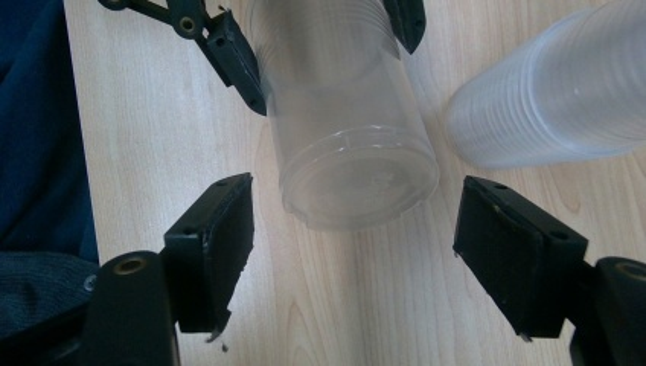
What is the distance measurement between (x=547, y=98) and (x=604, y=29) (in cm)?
3.2

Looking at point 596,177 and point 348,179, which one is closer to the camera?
point 348,179

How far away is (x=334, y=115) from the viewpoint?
96 millimetres

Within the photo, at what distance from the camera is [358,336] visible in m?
0.238

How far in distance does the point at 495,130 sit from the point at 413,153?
0.396ft

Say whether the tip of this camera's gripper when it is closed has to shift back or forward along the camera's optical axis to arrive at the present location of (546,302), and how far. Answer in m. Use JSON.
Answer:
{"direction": "back", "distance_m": 0.043}

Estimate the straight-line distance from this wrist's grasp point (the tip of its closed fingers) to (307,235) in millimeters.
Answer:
130

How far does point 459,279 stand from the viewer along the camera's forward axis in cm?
24.4

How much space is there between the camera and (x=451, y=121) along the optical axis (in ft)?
0.774

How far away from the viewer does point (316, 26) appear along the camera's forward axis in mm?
116

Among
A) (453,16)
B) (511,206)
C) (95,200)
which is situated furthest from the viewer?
(453,16)

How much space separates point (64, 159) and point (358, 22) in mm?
257

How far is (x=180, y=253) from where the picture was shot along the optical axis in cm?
6.9

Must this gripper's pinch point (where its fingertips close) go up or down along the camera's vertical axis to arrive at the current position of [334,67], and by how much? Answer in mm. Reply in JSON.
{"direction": "up", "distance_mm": 43}

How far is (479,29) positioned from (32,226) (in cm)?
37.4

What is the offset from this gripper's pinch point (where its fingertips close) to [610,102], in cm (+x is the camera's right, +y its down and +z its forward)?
(10.2, -3.7, 1.4)

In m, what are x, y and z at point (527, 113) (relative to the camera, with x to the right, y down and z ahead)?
(0.101, -0.034, 0.161)

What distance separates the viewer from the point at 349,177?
103 mm

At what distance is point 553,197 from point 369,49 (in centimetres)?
22.0

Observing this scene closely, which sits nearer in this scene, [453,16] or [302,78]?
[302,78]

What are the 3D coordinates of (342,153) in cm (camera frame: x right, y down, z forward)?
(0.6, -0.8, 9.4)

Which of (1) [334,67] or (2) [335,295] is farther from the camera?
(2) [335,295]

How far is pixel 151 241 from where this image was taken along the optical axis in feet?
0.753

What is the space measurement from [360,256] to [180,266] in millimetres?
182

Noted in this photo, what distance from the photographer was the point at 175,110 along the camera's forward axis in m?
0.233

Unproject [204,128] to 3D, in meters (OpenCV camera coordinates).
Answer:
(-0.083, -0.038, 0.234)

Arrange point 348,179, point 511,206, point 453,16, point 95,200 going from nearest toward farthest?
point 511,206
point 348,179
point 95,200
point 453,16
